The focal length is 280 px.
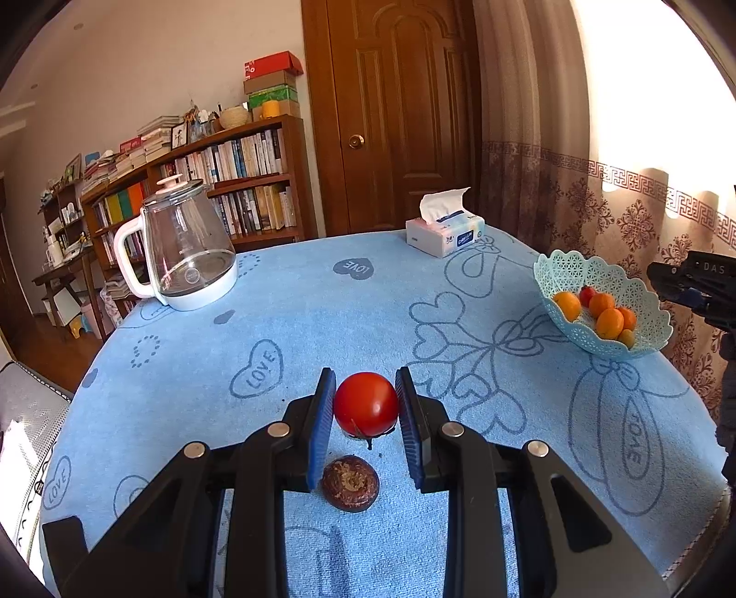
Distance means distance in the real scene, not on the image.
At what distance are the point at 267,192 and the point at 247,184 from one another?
0.106 metres

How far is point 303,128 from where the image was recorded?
1.156m

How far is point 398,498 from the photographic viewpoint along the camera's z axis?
0.162 m

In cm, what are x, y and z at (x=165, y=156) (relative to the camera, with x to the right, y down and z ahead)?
(-99.1, -72.9, 100.4)

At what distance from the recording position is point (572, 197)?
2.496 feet

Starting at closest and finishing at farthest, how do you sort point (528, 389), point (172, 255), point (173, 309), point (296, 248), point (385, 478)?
point (385, 478), point (528, 389), point (172, 255), point (173, 309), point (296, 248)

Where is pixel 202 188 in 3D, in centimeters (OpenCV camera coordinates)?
(-25.1, -17.7, 36.0)

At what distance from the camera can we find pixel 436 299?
0.361 metres

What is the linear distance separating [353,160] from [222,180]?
0.648 m

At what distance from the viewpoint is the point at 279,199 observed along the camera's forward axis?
1.187 meters

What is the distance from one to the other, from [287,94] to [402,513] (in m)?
1.383

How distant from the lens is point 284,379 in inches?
10.58

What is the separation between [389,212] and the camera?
1380 millimetres

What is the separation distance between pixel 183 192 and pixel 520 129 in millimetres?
1032

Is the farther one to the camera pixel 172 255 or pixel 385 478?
pixel 172 255

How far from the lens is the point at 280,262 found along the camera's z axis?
0.494m

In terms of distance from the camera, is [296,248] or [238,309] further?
[296,248]
